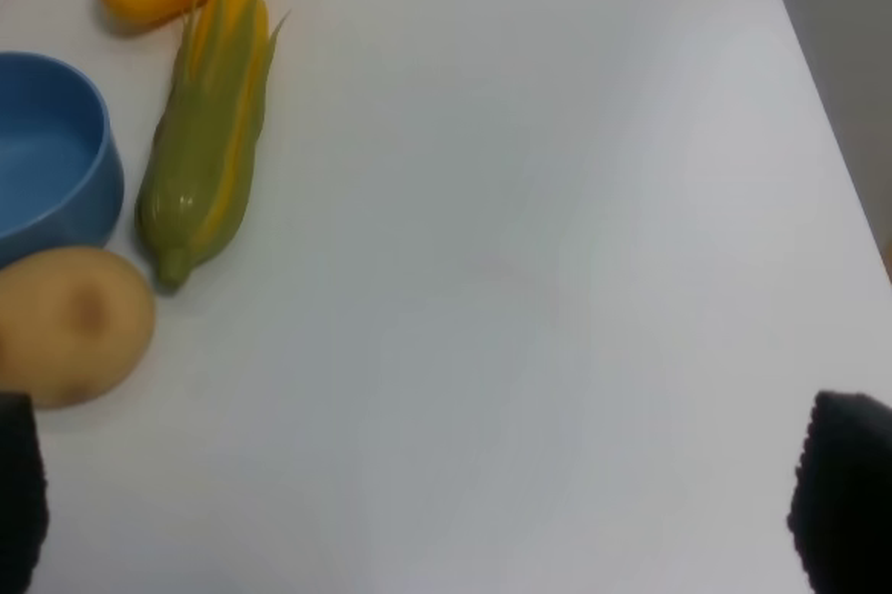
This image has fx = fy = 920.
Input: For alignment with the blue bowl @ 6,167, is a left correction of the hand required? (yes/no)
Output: Yes.
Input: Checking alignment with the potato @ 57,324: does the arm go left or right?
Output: left
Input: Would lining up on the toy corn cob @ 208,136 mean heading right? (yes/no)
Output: No.
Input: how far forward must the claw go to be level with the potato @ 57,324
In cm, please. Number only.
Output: 21.8
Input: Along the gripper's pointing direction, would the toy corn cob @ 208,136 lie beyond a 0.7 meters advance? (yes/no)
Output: No.
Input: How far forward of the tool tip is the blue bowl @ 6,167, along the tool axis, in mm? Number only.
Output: 349
